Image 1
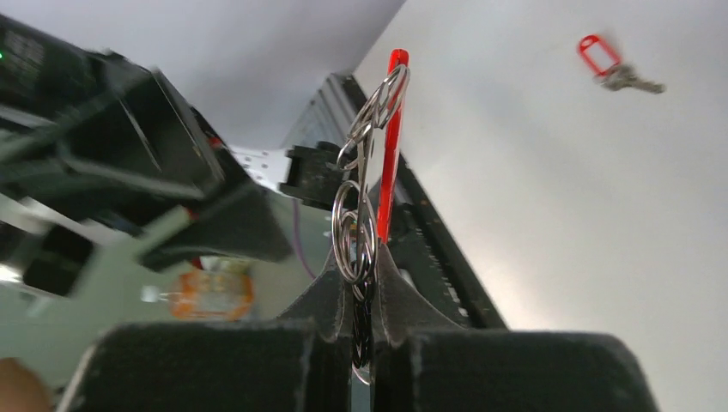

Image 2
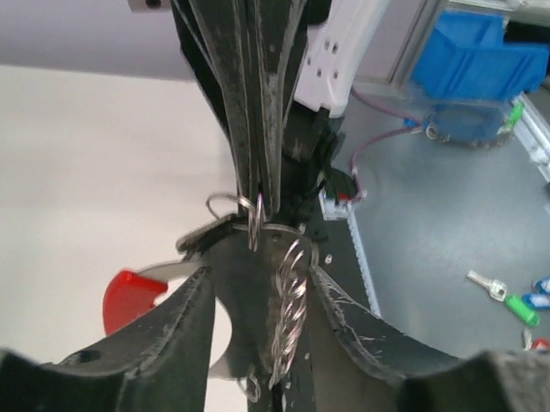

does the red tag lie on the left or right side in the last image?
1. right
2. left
2

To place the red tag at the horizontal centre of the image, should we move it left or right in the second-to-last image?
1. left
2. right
1

